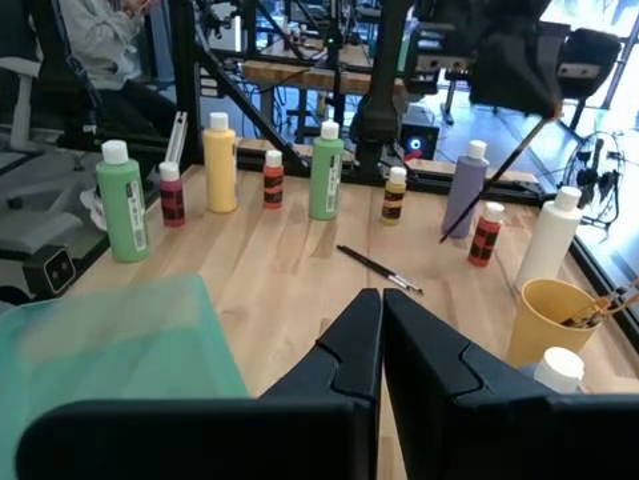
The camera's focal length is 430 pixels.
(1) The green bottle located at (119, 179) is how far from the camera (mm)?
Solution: approximately 536 mm
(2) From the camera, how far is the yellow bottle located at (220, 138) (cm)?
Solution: approximately 66.5 cm
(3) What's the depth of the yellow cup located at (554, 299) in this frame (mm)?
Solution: approximately 477 mm
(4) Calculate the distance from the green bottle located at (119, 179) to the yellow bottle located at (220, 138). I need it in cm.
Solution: approximately 17.6 cm
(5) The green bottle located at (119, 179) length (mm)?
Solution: approximately 163 mm
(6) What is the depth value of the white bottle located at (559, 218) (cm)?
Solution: approximately 55.6 cm
